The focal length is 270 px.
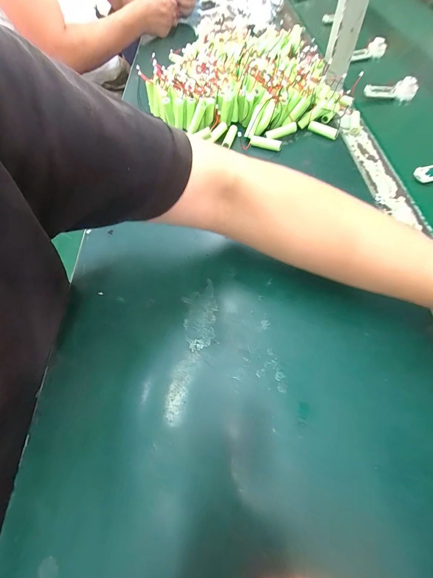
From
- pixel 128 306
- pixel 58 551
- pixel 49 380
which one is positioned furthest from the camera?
pixel 128 306

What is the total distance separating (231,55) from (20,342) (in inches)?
26.80

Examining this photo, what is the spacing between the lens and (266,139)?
1.439 ft

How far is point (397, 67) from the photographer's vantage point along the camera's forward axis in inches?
27.93

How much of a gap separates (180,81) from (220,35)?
0.265 meters

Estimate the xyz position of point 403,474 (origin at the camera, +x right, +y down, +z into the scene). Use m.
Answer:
(0.146, 0.144, 0.210)

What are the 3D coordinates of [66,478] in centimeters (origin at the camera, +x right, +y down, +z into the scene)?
(-12.4, 15.6, 22.2)

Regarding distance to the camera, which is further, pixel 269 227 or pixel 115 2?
pixel 115 2

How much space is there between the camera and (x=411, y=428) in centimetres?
23.0

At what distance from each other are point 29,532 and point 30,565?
19mm

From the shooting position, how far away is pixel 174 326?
28.7cm

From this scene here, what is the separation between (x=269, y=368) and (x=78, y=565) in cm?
20.7

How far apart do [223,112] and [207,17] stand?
58.6 cm

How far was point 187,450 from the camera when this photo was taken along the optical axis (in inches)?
9.21

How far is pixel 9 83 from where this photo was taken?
0.148 metres

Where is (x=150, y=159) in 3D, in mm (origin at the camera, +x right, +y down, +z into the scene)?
(-48, -95, 197)

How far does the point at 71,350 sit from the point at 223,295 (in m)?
0.169

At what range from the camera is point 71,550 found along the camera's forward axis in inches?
7.86

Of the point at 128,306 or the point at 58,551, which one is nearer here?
the point at 58,551

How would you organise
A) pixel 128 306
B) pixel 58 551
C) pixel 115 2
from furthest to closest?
pixel 115 2, pixel 128 306, pixel 58 551

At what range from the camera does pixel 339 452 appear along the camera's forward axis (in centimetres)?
21.9

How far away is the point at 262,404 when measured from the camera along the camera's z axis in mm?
246

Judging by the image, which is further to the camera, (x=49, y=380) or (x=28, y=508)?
(x=49, y=380)
